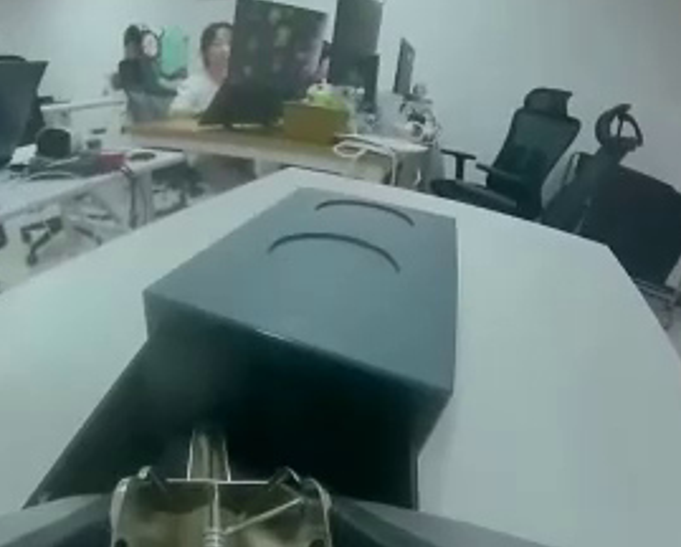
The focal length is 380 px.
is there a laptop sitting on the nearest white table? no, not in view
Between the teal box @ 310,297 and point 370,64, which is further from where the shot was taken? Point 370,64.
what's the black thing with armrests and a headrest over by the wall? It's an office chair.
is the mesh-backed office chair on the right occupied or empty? empty
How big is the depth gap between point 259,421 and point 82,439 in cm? Roughly 6.7 cm.
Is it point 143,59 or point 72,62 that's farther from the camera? Point 72,62.
